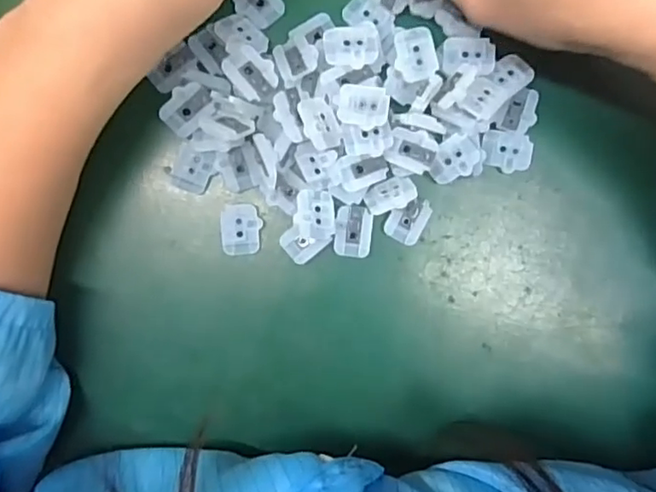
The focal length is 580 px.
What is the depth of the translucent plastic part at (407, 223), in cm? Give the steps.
Opposite edges: (424, 200), (400, 244)
Real span ≈ 2.1 cm
Apparent span = √((424 − 400)² + (244 − 200)²) = 50 px
Distance = focal length × real span / apparent span = 580 × 2.1 / 50 = 24.4 cm
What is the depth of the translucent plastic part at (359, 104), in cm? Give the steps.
Opposite edges: (336, 107), (389, 107)
Real span ≈ 2.1 cm
Apparent span = 389 − 336 = 53 px
Distance = focal length × real span / apparent span = 580 × 2.1 / 53 = 23.0 cm
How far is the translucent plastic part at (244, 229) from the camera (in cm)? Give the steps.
Opposite edges: (241, 203), (241, 256)
Real span ≈ 2.3 cm
Apparent span = 256 − 203 = 53 px
Distance = focal length × real span / apparent span = 580 × 2.3 / 53 = 25.2 cm
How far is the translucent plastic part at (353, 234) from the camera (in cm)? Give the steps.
Opposite edges: (353, 204), (353, 258)
Real span ≈ 2.3 cm
Apparent span = 258 − 204 = 54 px
Distance = focal length × real span / apparent span = 580 × 2.3 / 54 = 24.7 cm
